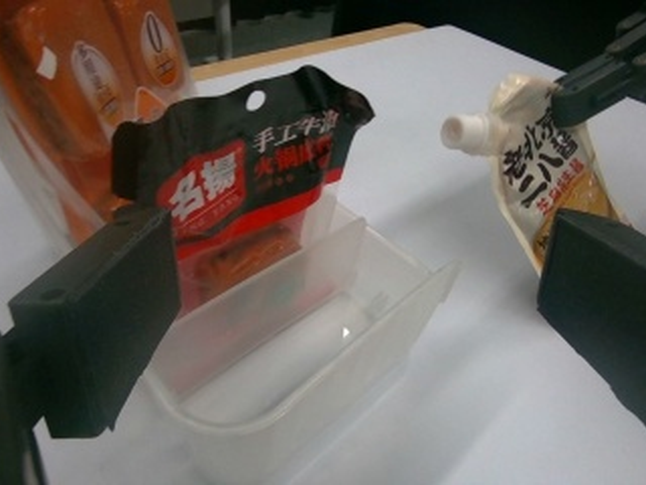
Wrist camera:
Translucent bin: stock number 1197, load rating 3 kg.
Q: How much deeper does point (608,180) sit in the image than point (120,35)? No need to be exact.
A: Roughly 198 mm.
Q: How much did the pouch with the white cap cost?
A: Can't tell from the photo.
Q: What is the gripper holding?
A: Nothing that I can see.
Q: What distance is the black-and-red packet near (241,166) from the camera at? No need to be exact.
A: Roughly 172 mm.
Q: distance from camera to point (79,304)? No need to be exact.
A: Roughly 61 mm.
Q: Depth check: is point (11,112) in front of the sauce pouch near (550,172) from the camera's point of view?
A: Yes.
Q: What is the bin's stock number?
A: The bin's stock number is 1197.
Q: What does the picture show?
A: A robot gripper is over a white table with a translucent plastic bin holding a black-and-red packet, a pouch with a white cap, and orange packaging to the left.
